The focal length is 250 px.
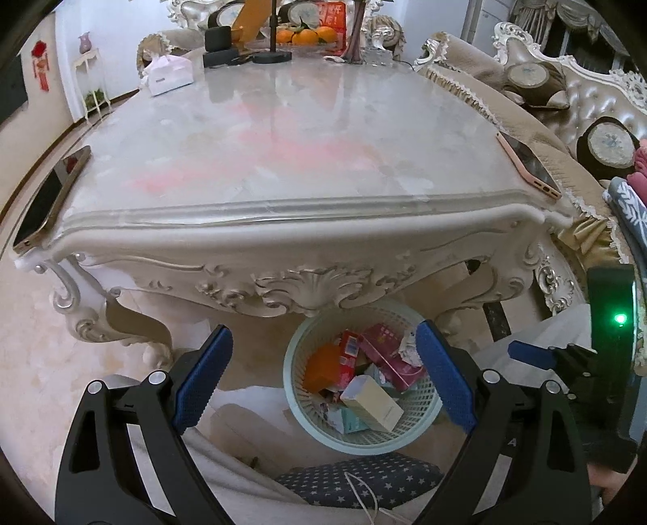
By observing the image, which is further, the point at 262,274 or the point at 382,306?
the point at 382,306

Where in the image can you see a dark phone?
(49, 194)

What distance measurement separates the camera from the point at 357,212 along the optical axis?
155mm

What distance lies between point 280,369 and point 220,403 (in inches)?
6.60

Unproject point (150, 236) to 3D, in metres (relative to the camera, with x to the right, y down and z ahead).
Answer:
(-0.114, -0.017, 0.136)

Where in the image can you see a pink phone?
(528, 164)

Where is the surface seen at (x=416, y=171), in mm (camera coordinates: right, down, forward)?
(76, -73, 183)

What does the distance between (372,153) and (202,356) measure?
0.619ft

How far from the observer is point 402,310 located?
1.283ft

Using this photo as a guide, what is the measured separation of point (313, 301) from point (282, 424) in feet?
1.19

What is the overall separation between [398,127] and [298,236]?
7.19 inches

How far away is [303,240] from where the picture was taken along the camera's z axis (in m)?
0.15

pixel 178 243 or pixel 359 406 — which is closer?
pixel 178 243

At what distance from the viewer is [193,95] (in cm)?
28.9

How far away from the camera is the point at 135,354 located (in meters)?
0.49

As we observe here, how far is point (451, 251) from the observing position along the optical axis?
0.29 metres

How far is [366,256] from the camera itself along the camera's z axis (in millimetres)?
233

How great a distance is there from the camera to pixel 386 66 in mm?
537

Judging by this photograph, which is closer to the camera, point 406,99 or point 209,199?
point 209,199
